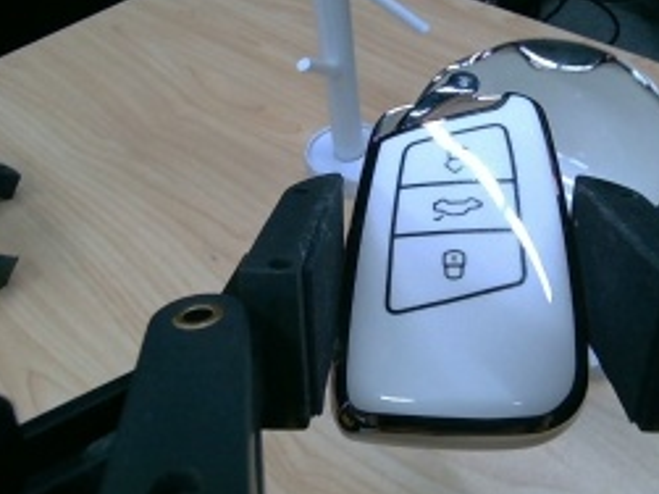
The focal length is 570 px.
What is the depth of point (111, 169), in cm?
39.8
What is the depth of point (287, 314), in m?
0.072
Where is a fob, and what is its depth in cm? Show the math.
Position in the image: (460, 358)
Opposite edges: (347, 258), (568, 258)
Apparent span = 568 - 347 = 221 px
Physical span ~ 3.7 cm
Depth = focal length * physical span / apparent span = 570 * 3.7 / 221 = 9.5 cm
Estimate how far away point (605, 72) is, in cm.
27.3
